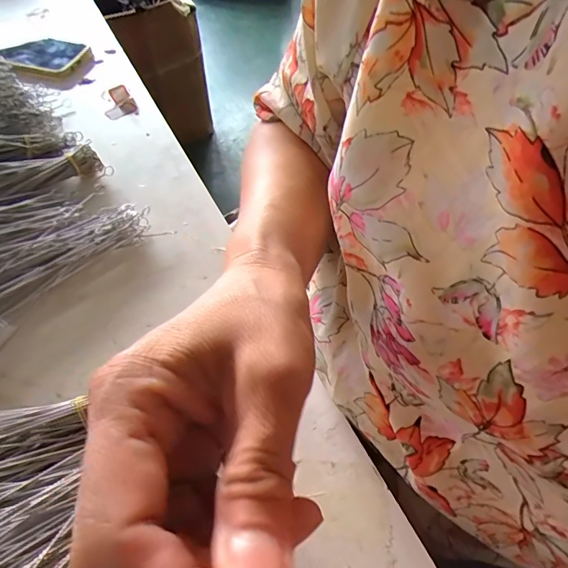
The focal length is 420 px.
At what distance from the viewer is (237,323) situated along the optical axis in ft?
0.431

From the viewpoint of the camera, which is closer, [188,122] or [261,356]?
[261,356]

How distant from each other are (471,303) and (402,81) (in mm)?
90

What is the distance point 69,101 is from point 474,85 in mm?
503

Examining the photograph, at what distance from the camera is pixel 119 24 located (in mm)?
1168

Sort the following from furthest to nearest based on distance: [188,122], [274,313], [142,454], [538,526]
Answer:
1. [188,122]
2. [538,526]
3. [274,313]
4. [142,454]

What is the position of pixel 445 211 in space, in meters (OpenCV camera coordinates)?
(0.064, -0.029, 0.166)

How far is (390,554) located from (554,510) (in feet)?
0.340

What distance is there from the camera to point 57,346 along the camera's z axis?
0.324 meters

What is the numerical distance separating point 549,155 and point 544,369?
78mm

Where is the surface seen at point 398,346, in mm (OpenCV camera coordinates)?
(54, 29, 195)

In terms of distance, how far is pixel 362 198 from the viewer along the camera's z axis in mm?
181

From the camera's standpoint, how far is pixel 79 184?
418mm

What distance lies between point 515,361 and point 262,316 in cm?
10.2

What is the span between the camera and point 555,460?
0.559ft

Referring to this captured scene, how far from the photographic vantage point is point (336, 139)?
25.0 centimetres

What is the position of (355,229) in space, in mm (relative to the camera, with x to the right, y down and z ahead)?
(34, -26, 200)

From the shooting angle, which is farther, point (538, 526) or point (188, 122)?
point (188, 122)

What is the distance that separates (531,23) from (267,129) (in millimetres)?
184

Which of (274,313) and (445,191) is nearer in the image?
(274,313)

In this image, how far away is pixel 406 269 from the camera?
0.582 ft

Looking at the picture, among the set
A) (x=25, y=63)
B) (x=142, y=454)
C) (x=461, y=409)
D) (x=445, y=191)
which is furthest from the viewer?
(x=25, y=63)

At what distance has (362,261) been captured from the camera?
20.5 centimetres
